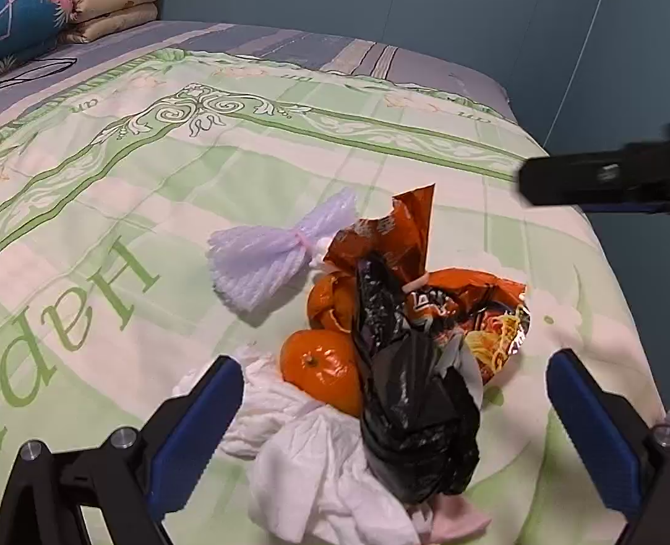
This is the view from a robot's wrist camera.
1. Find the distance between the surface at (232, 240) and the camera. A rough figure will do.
About 25 cm.
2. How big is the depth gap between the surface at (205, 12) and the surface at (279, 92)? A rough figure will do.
About 90 cm.
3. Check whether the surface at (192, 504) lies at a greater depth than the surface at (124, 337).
Nope.
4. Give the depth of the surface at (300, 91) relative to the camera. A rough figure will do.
About 63 cm.
